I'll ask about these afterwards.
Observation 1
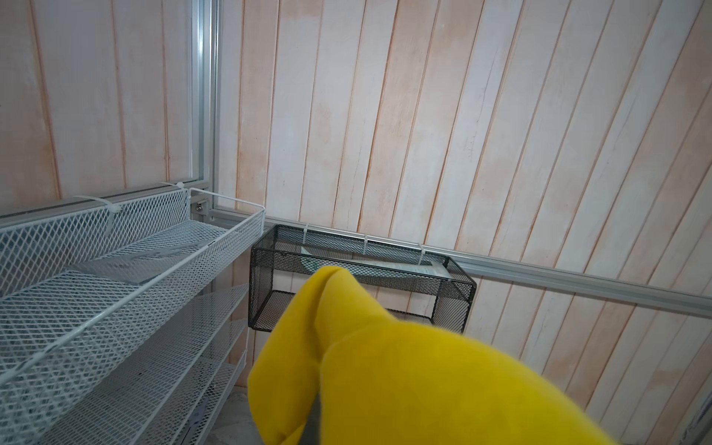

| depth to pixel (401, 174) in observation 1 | 46.9 centimetres |
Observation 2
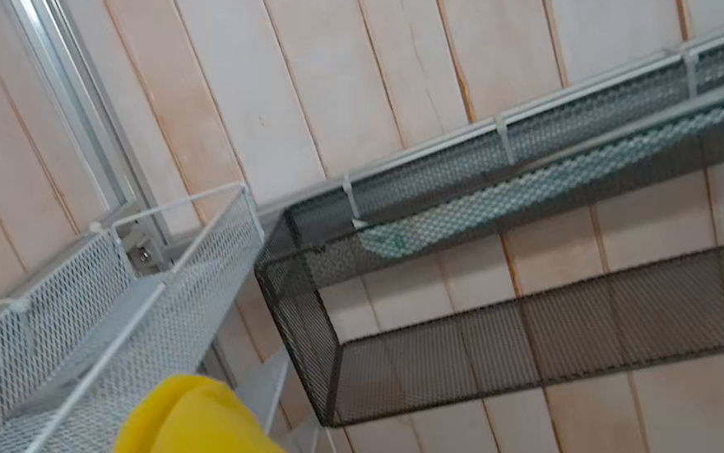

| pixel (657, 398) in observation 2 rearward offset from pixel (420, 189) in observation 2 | 11.7 centimetres |
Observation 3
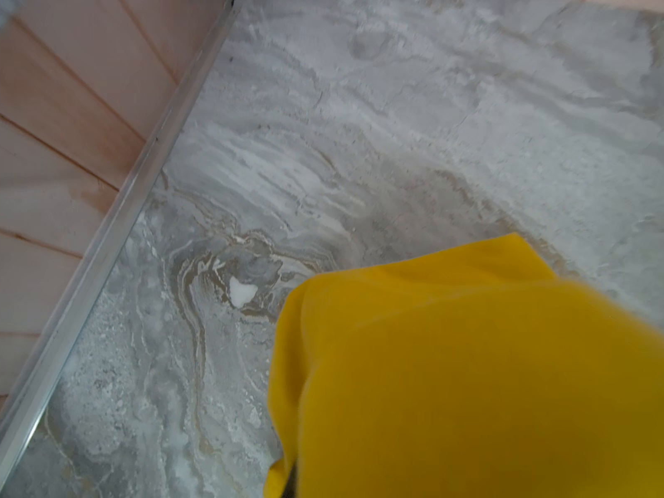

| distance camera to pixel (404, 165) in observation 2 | 44.5 centimetres |
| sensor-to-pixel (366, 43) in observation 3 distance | 24.2 centimetres |
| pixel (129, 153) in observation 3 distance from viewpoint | 28.1 centimetres |
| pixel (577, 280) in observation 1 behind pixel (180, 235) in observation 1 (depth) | 17.7 centimetres |
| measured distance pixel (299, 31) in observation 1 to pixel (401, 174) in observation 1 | 27.6 centimetres |
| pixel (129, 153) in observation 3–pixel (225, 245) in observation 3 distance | 16.7 centimetres |
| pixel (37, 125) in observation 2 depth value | 40.2 centimetres |
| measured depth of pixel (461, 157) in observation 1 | 46.3 centimetres |
